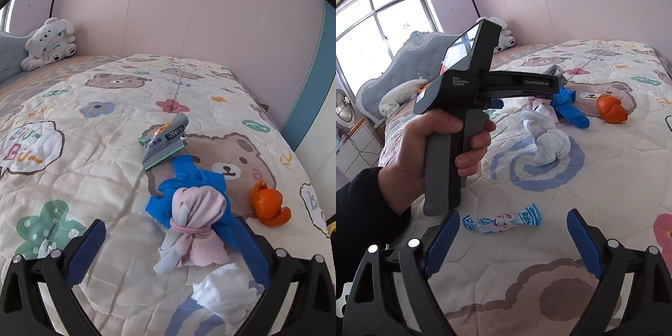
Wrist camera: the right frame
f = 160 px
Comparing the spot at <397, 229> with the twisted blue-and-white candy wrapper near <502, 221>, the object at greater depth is the spot at <397, 229>.
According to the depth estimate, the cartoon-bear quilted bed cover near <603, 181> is 14.4 centimeters from the camera.
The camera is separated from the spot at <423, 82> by 134.5 centimeters.
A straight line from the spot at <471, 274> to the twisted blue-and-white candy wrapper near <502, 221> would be 6.0 centimeters long.
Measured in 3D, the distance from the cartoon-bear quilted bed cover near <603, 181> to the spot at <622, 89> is 28.4 centimeters.
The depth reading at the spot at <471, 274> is 11.6 centimeters.
